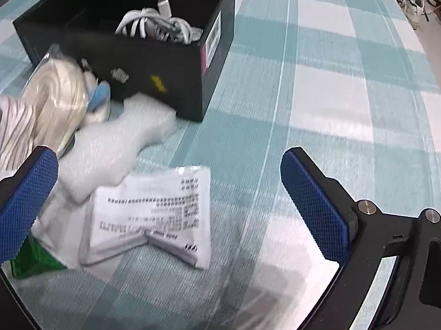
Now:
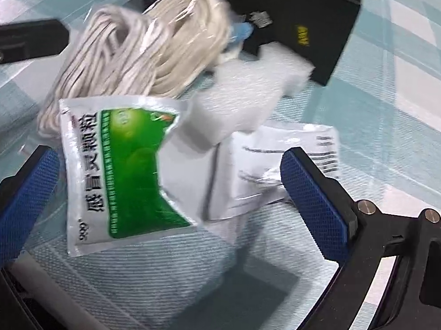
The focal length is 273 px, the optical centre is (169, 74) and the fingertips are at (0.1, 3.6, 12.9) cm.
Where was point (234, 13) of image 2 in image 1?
[93, 76]
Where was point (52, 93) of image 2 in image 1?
out of view
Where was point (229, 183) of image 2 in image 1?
[90, 235]
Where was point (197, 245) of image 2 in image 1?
[78, 284]
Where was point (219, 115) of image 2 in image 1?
[71, 180]
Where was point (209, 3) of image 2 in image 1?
[59, 79]
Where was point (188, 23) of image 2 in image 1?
[49, 98]
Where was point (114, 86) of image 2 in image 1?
out of view
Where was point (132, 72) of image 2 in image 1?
[7, 151]
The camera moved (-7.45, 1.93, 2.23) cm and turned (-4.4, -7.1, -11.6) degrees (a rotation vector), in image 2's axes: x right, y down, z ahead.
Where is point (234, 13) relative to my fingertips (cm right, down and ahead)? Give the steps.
In image 1: (93, 76)
Lens distortion: small
Without the rotation = (93, 76) rotated by (4.4, 7.1, 11.6) degrees = (131, 44)
Disparity in x = 131 - 234 = -103 px
Pixels from centre = 131 - 169 = -38 px
Depth = (focal length · move right - pixels from centre · move ahead) / disparity = (273 · (-7.45) - (-38) · 2.23) / (-103) = (-2033.85 - (-84.74)) / (-103) = -1949.11 / (-103) = 18.9 cm
Right of the camera ≈ 4.7 cm
Down from the camera ≈ -4.4 cm
Offset = (right, down, depth) - fingertips = (4.7, -4.4, 18.9) - (0.1, 3.6, 12.9) = (4.6, -8.0, 6.0) cm
Is that point where the fingertips would close? no
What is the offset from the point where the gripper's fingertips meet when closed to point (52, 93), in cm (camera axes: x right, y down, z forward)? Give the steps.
In image 1: out of view, so can't triangulate
Depth by eye ≈ 15.2 cm
Right of the camera ≈ -7.0 cm
Down from the camera ≈ 1.2 cm
Offset = (right, down, depth) - fingertips = (-7.0, 1.2, 15.2) - (0.1, 3.6, 12.9) = (-7.1, -2.4, 2.3) cm
Is that point where the fingertips would close? no
